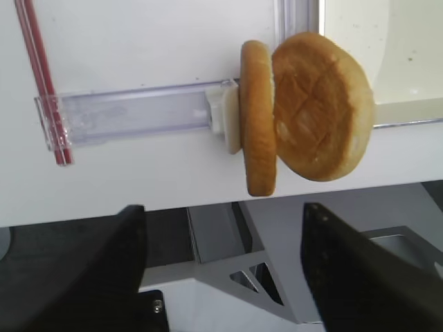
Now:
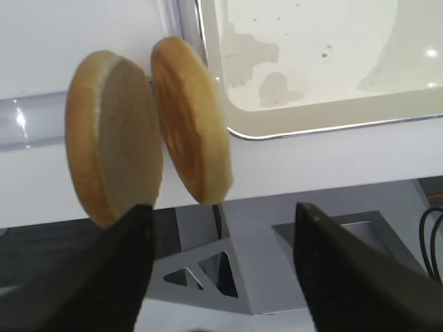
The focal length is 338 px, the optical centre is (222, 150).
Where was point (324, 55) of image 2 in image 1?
[409, 60]
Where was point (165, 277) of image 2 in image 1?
[230, 276]
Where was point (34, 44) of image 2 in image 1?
[162, 40]
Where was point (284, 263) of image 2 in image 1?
hidden
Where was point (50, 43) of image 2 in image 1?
[176, 40]
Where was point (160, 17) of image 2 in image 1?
[275, 21]
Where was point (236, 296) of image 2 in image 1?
[282, 304]
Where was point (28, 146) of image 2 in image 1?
[137, 134]
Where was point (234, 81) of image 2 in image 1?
hidden
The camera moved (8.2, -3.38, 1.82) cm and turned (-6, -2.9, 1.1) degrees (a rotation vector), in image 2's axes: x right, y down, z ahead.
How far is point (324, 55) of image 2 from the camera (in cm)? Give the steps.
Same point in image 1: (409, 60)
Lens distortion: small
Corrected for the turn = (409, 60) rotated by (6, 2.9, -1.1) degrees = (437, 13)
Shift in x = 437 - 324 = 113 px
Pixels from centre = 437 - 222 = 215 px
Depth = (focal length * move right - pixels from centre * move ahead) / shift = (338 * 8.2 - 215 * 1.82) / 113 = (2771.6 - 391.3) / 113 = 2380.3 / 113 = 21.1 cm
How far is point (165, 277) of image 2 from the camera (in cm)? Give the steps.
Same point in image 1: (230, 276)
Lens distortion: small
Corrected for the turn = (230, 276) rotated by (6, 2.9, -1.1) degrees = (249, 237)
Shift in x = 249 - 165 = 84 px
Pixels from centre = 249 - 222 = 27 px
Depth = (focal length * move right - pixels from centre * move ahead) / shift = (338 * 8.2 - 27 * 1.82) / 84 = (2771.6 - 49.14) / 84 = 2722.46 / 84 = 32.4 cm
